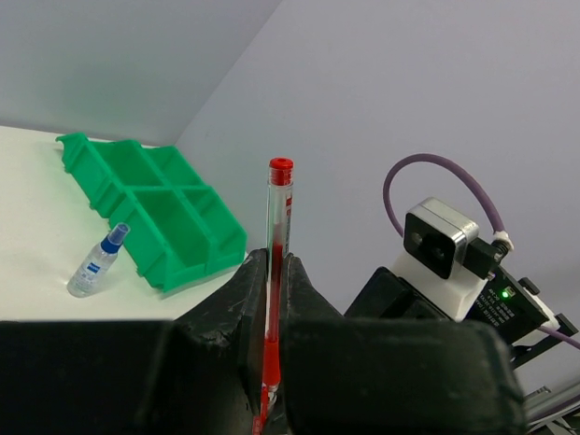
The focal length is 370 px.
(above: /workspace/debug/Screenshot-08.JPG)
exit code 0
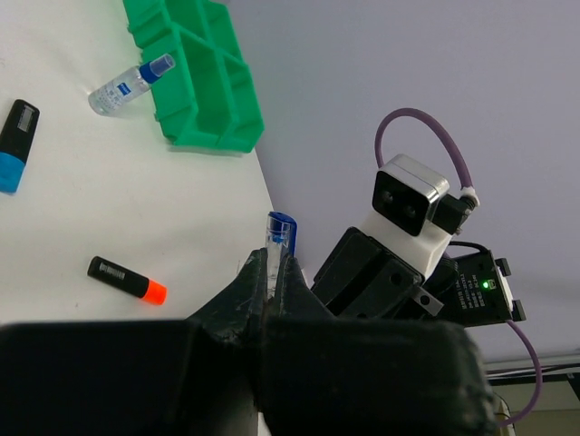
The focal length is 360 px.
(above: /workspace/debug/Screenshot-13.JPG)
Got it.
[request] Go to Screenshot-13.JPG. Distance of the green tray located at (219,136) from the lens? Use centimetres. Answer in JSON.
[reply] {"result_cm": 64.5}
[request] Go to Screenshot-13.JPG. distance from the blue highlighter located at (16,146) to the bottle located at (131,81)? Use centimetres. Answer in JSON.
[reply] {"result_cm": 14.8}
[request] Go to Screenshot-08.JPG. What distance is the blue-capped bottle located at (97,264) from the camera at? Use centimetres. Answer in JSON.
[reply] {"result_cm": 46.8}
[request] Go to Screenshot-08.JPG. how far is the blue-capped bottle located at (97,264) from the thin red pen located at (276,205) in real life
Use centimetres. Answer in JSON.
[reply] {"result_cm": 42.3}
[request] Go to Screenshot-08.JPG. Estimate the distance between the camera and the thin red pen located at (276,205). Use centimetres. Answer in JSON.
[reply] {"result_cm": 12.7}
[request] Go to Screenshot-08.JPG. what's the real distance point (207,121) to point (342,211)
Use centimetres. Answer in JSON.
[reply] {"result_cm": 43.0}
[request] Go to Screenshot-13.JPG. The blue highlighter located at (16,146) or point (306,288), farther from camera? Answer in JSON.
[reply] {"result": "blue highlighter located at (16,146)"}
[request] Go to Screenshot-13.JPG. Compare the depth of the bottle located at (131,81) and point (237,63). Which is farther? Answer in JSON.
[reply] {"result": "point (237,63)"}
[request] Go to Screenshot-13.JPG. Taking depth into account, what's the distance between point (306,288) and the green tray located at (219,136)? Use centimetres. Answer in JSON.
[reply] {"result_cm": 58.6}
